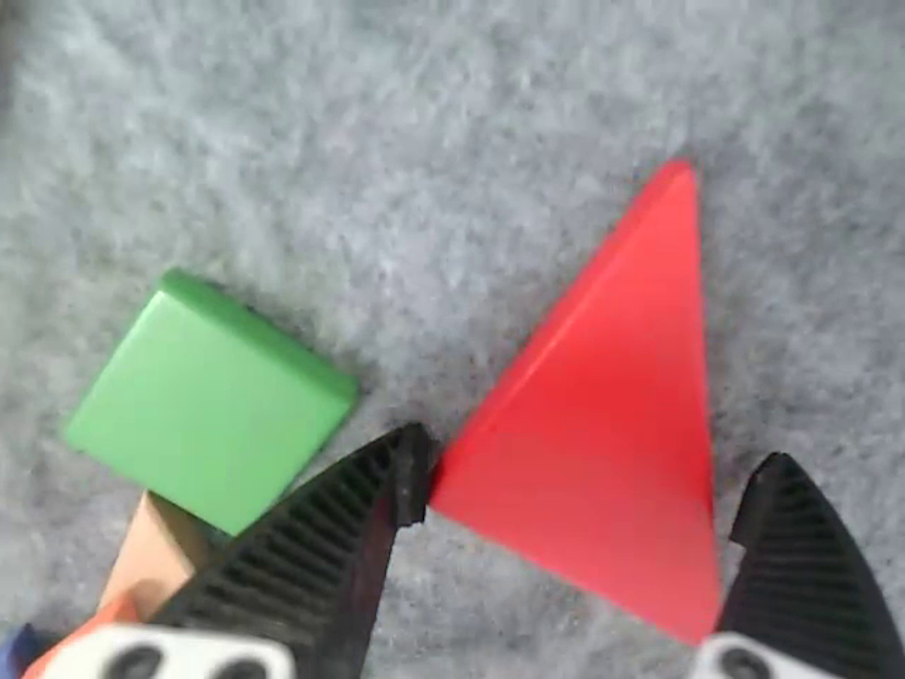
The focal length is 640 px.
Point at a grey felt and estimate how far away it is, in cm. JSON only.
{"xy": [424, 142], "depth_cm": 9.5}
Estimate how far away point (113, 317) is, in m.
0.105
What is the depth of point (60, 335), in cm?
10.6
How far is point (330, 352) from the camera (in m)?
0.108
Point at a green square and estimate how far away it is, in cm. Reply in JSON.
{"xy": [211, 398], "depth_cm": 10.4}
